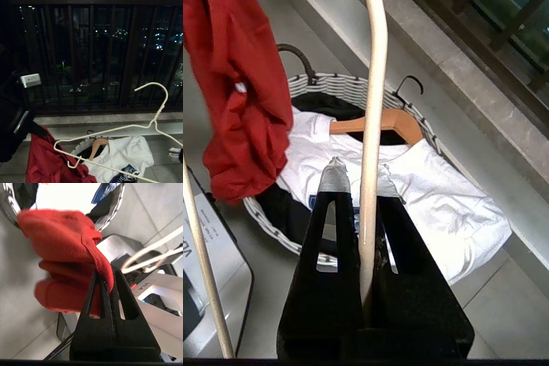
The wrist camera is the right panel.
At what distance from the camera does the laundry basket seen at (349, 83) appear? No need to be exact. Reply in plain English. The depth is 64 centimeters.
The point at (434, 211) — depth? No need to be exact. Reply in plain English. Its depth is about 48 centimeters.
Which is nearer to us in this shot, the point at (512, 210) or the white T-shirt seen at (447, 203)? Reply in plain English. The white T-shirt seen at (447, 203) is the nearer one.
Give me the depth of the point at (448, 79). No need to be exact. Reply in plain English. It's roughly 79 centimeters from the lens.
Given 51 centimeters, is the point at (459, 88) nearer the camera than that? Answer yes or no. no
the depth at the point at (493, 329)? No need to be exact. Reply in plain English. It's 88 centimeters away.
Tell me the distance from the camera to the point at (488, 160). No need to be exact. Reply in plain English. Somewhere near 86 centimeters.
Tell me the distance from the viewpoint to the point at (267, 250). No need to be exact. Reply in plain English. Approximately 72 centimeters.
